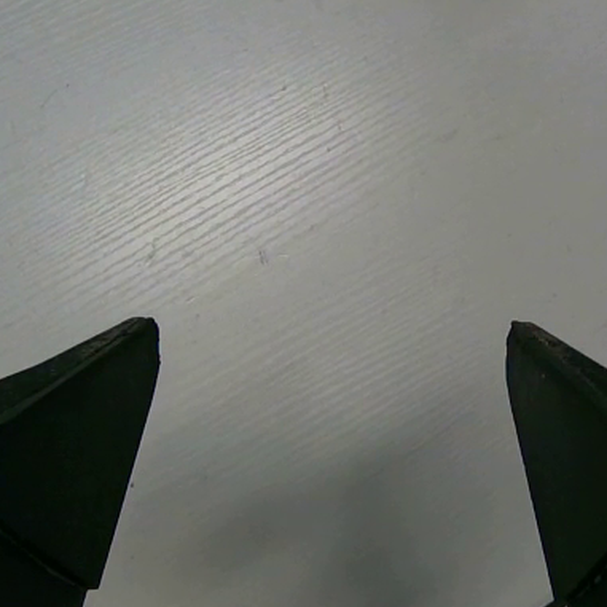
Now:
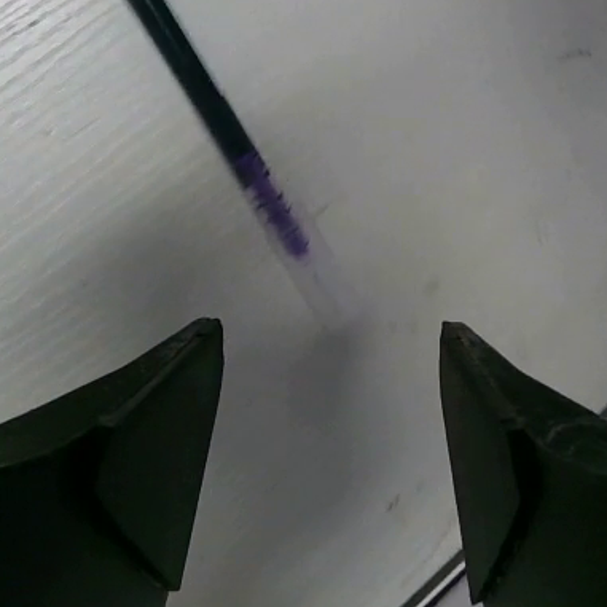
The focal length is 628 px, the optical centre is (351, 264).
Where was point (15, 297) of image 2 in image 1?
out of view
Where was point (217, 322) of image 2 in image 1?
on the gripper
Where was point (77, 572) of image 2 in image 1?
on the gripper
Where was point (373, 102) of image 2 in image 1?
out of view
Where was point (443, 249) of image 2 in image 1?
out of view
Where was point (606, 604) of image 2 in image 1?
on the gripper
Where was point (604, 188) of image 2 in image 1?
out of view
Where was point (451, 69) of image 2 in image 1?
out of view
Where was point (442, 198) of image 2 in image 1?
out of view
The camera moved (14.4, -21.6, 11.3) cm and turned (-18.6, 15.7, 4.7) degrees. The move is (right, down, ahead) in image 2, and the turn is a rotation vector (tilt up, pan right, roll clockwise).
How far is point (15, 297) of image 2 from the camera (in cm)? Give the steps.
Match in image 1: out of view, so can't triangulate
Estimated depth ≈ 17.4 cm
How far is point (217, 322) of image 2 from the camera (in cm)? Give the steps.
Match in image 1: it moves with the camera, so can't triangulate
Estimated depth ≈ 14.6 cm
